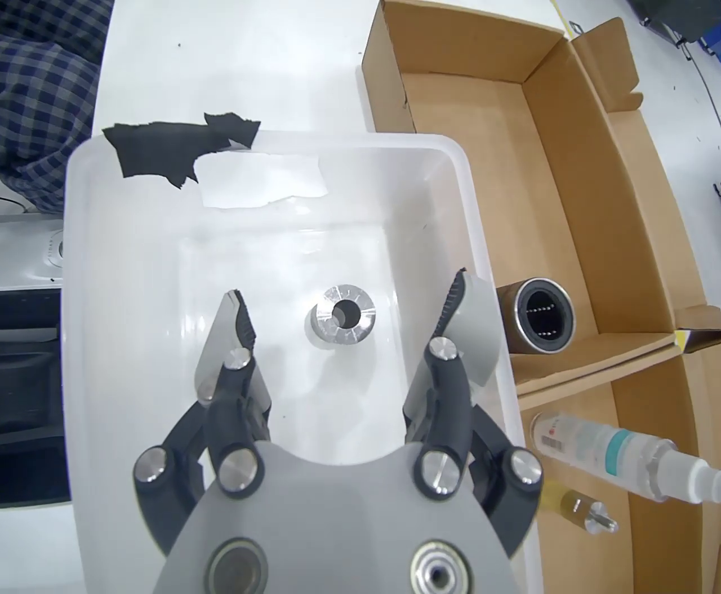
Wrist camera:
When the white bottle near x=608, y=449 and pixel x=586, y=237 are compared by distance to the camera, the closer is the white bottle near x=608, y=449.
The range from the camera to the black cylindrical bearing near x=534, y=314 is 186 millimetres.
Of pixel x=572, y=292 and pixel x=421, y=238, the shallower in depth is pixel x=421, y=238.
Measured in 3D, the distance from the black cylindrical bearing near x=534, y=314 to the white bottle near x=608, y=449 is 103 millimetres.
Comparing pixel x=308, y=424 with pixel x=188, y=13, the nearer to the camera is pixel x=308, y=424.
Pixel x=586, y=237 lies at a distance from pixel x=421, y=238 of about 208 millimetres.
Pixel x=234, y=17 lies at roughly 253 millimetres from the camera.
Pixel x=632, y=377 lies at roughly 235 millimetres from the camera.
